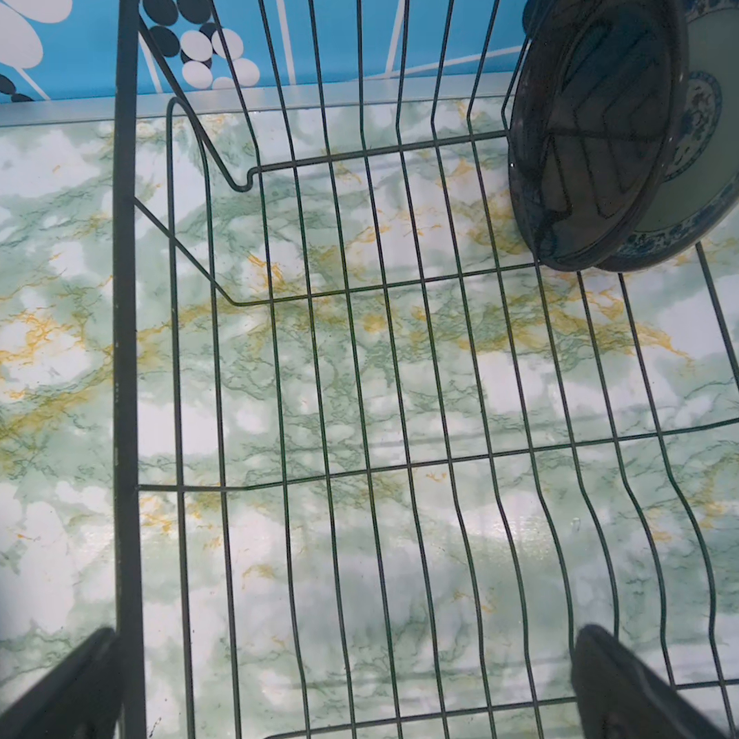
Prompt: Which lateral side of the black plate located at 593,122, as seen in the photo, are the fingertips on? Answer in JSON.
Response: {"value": "left"}

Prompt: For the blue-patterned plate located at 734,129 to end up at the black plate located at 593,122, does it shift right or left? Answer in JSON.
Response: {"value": "left"}

